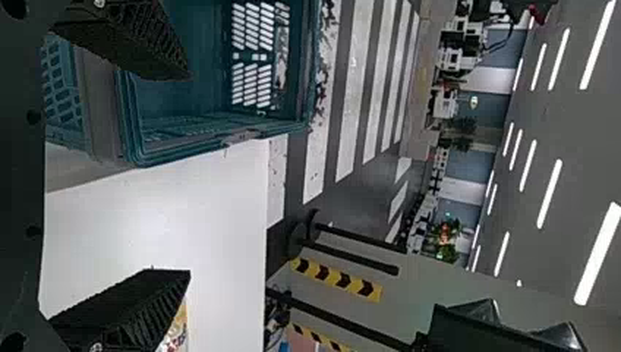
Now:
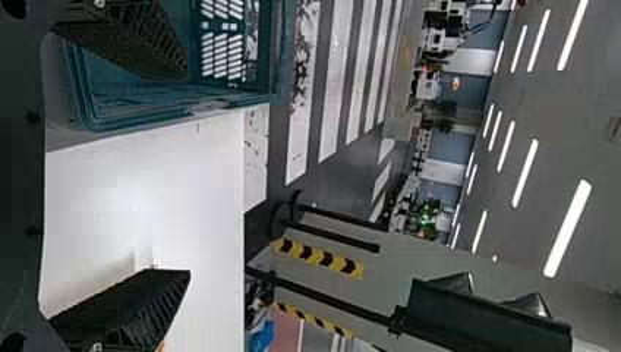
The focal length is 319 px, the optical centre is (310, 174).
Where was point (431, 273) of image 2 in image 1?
[451, 298]
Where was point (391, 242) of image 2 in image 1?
[409, 264]
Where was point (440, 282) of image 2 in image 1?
[462, 309]
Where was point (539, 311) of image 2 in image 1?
[571, 343]
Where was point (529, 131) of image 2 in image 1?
[552, 150]
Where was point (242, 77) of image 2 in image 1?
[271, 105]
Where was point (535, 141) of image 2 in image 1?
[559, 161]
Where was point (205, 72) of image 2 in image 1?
[235, 100]
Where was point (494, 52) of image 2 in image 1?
[513, 70]
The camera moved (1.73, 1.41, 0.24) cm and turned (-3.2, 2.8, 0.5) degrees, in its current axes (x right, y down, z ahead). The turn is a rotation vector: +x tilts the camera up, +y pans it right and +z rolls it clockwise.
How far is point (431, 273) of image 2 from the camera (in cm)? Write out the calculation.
In image 1: (451, 298)
Lens distortion: small
Corrected for the turn = (451, 298) rotated by (3.2, -2.8, -0.5) degrees = (431, 275)
Disparity in y = 275 - 273 = 2 px, too small to triangulate
Depth ≈ 257.8 cm
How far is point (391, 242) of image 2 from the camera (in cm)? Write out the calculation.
In image 1: (409, 264)
Lens distortion: small
Corrected for the turn = (409, 264) rotated by (3.2, -2.8, -0.5) degrees = (392, 243)
Disparity in x = 392 - 391 = 1 px, too small to triangulate
Depth ≈ 298.9 cm
